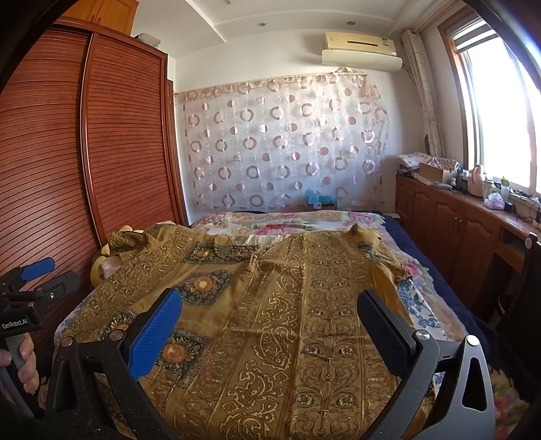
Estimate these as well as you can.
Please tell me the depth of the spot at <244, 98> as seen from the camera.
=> Maybe 1863 millimeters.
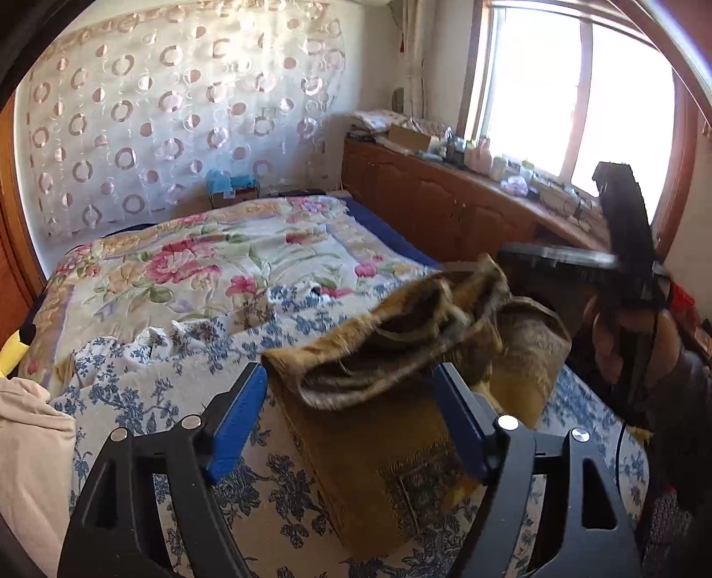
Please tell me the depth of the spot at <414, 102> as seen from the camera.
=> Maybe 1556 millimeters.
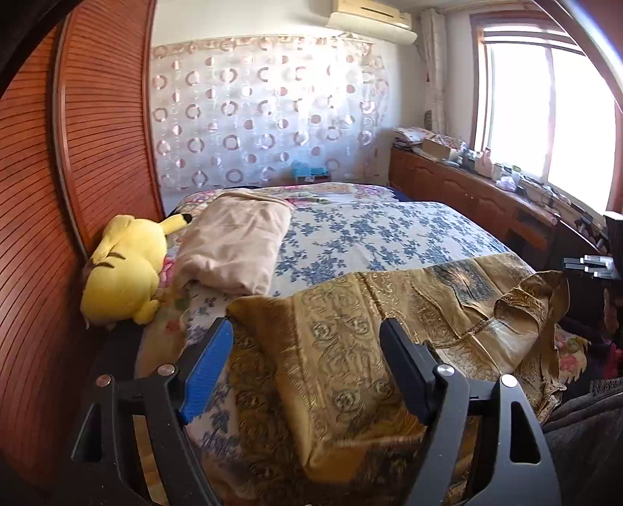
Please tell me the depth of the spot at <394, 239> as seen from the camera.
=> Maybe 437 millimeters.
